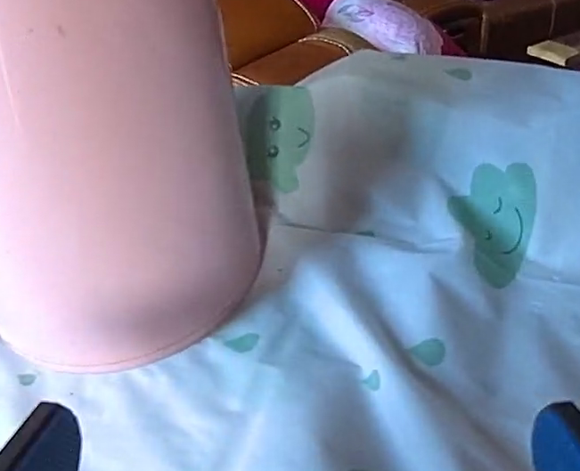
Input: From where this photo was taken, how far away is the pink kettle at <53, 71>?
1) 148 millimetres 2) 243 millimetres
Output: 1
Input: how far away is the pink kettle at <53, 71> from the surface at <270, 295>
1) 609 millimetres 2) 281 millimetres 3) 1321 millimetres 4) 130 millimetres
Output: 4
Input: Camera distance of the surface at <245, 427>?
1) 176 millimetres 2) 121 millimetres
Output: 1
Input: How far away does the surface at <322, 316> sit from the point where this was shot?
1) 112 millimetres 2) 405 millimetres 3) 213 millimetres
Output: 3
